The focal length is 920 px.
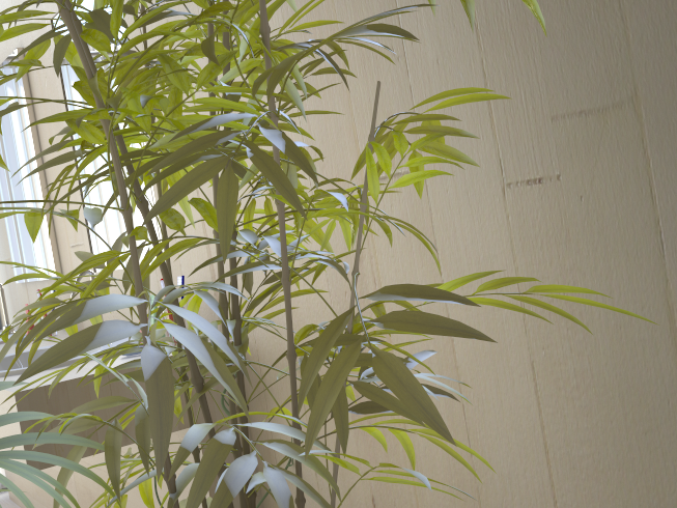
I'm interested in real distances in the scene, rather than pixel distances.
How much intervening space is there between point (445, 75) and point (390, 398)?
2.21ft

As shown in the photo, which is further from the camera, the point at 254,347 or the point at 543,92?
the point at 254,347

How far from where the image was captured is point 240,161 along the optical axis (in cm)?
126

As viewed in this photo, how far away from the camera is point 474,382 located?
151 cm

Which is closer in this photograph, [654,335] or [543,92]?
[654,335]

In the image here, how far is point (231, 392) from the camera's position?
0.70 meters

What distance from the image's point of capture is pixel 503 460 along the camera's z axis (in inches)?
58.1

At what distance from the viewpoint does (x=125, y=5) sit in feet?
3.13

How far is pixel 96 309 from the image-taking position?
709 mm

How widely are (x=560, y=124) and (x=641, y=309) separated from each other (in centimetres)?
27

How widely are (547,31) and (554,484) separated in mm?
665

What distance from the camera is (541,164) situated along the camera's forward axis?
51.2 inches

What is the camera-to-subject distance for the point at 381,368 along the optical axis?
0.76 m

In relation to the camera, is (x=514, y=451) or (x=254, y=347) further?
(x=254, y=347)

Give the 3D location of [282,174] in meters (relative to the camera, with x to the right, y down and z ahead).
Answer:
(-0.04, -0.06, 0.72)

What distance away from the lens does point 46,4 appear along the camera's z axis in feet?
10.1

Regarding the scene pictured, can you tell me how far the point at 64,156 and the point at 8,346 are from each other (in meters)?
0.27

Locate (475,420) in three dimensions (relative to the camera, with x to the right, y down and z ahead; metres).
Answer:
(0.23, 0.27, 1.52)

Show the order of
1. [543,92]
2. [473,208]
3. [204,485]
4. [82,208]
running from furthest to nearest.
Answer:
[82,208]
[473,208]
[543,92]
[204,485]

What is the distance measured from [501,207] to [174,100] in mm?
581

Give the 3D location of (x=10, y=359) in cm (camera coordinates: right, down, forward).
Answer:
(-98, 31, 273)

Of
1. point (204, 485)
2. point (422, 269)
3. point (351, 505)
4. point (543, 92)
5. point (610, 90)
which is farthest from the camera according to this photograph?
point (351, 505)

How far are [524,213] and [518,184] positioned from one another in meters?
0.04
